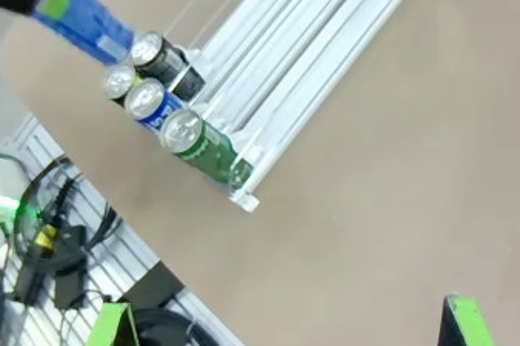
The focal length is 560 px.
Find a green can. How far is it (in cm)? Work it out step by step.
Pixel: (188, 137)
Edges: (194, 166), (219, 133)
Size in the image = √((219 − 194)² + (166 − 133)²) = 41 px
Physical size ≈ 4.5 cm
Distance from the camera = focal length × physical size / size in the image = 560 × 4.5 / 41 = 61.5 cm
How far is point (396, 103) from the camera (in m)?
0.67
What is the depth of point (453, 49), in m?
0.67
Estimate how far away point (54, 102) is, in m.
0.90
